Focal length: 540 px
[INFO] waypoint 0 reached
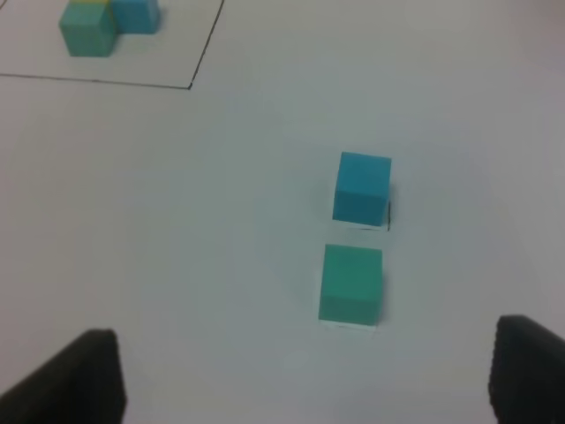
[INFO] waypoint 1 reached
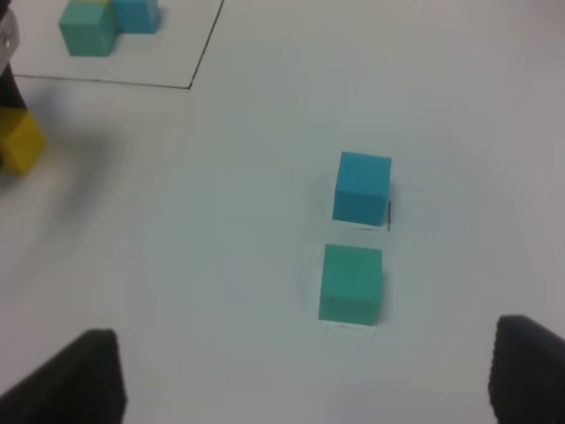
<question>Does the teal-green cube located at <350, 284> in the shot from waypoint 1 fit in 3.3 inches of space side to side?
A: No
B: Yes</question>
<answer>B</answer>
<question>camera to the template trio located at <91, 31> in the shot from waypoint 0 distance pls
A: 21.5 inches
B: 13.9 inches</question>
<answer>A</answer>
